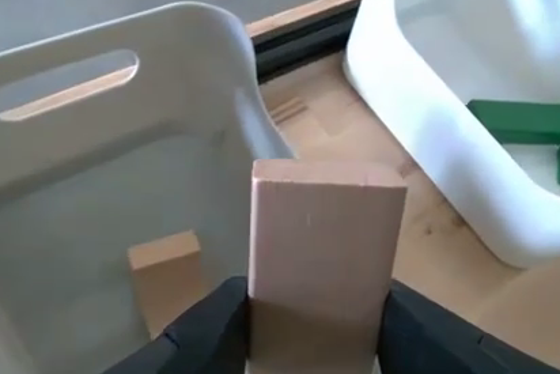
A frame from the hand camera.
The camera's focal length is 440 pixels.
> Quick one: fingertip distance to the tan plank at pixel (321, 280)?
0.8 in
